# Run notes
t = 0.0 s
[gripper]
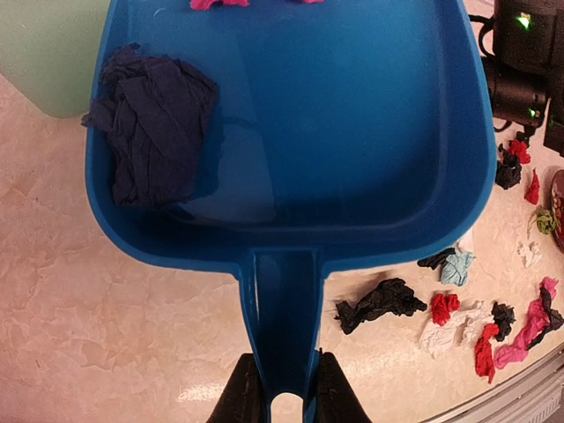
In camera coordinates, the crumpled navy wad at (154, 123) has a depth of 82 millimeters.
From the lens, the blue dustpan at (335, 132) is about 94 millimeters away.
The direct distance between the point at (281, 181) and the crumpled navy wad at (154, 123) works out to 42 millimeters.
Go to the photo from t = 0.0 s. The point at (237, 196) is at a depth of 97 millimeters.
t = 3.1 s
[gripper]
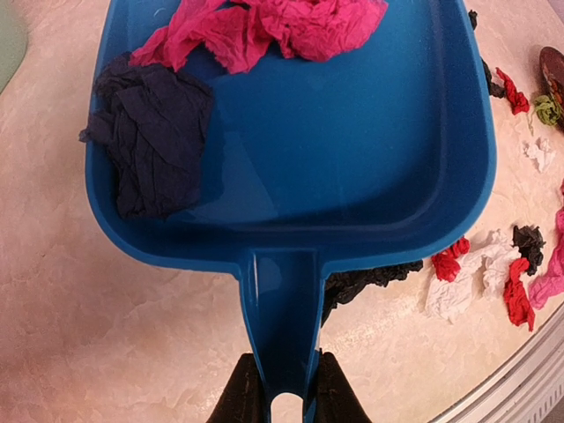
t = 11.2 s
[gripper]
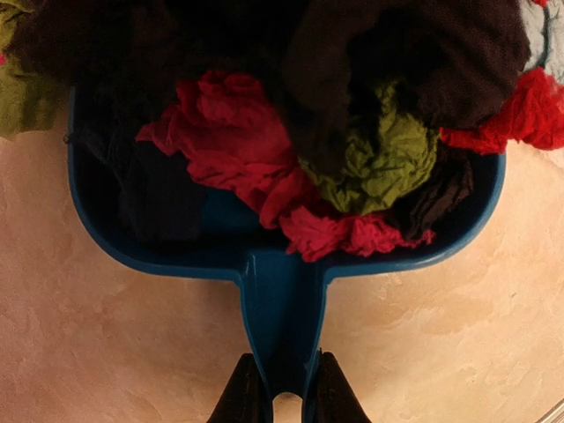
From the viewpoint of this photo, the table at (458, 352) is 96 millimeters away.
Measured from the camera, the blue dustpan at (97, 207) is 72 millimeters away.
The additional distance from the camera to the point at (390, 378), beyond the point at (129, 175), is 33 millimeters.
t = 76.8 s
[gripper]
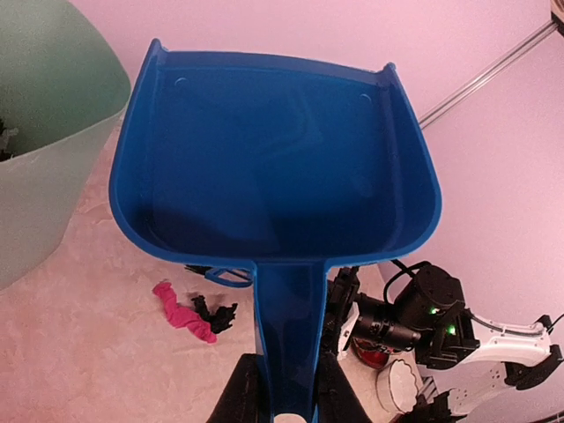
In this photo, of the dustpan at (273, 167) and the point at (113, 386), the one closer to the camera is the dustpan at (273, 167).
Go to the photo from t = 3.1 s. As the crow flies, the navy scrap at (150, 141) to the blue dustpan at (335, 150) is 52 millimeters.
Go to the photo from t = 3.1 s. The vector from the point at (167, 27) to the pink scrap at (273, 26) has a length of 36 millimeters.
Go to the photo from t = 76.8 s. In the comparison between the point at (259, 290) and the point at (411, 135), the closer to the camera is the point at (259, 290).
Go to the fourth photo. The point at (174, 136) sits 117 millimeters from the camera.
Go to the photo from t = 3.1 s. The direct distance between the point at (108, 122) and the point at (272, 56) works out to 52 millimeters.
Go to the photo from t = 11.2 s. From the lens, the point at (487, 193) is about 64 millimeters away.
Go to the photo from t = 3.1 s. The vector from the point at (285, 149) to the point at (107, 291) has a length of 177 millimeters.
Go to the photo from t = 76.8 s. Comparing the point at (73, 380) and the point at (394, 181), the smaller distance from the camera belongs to the point at (394, 181).
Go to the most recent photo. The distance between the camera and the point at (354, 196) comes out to 121 millimeters.
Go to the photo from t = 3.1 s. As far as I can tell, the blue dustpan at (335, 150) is 91 millimeters from the camera.
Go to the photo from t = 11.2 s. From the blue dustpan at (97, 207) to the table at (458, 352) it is 130 millimeters.
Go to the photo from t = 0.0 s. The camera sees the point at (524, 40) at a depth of 159 millimeters.
